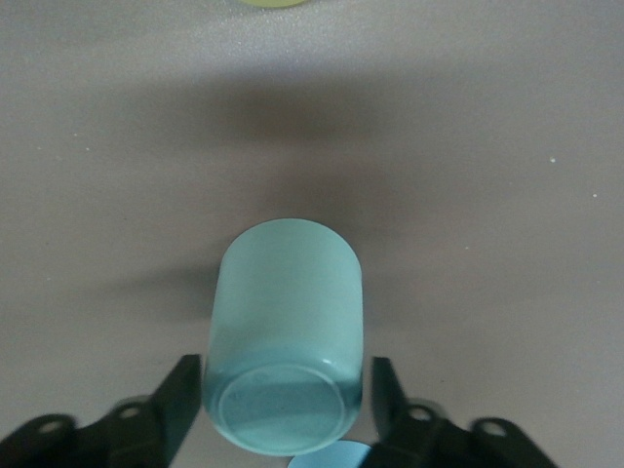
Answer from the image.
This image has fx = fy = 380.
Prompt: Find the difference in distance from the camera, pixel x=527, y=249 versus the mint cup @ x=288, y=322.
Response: about 0.073 metres

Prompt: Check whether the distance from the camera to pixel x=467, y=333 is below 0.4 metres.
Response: yes

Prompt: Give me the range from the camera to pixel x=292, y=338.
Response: about 0.121 metres

